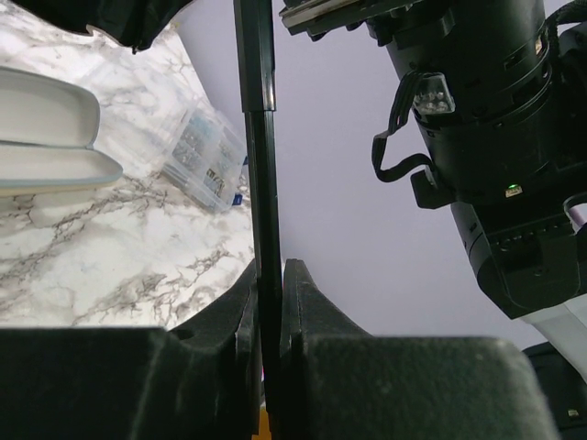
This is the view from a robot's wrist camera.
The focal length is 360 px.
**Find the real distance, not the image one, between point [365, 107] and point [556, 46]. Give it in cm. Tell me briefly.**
53.8 cm or so.

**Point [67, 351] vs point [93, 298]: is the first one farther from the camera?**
Nope

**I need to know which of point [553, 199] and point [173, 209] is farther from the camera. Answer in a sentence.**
That would be point [173, 209].

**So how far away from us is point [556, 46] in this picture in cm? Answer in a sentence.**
The depth is 14.0 cm.

